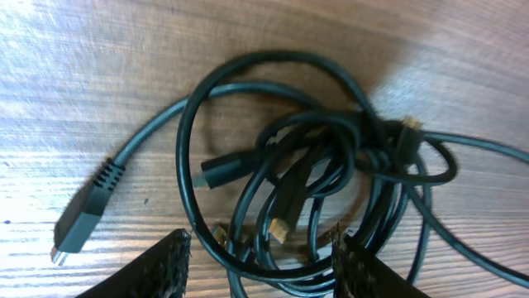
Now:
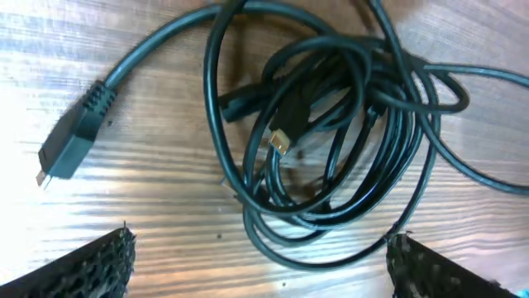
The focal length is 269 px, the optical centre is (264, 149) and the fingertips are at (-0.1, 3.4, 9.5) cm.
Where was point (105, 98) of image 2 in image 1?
[113, 175]
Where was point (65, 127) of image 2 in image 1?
[77, 204]
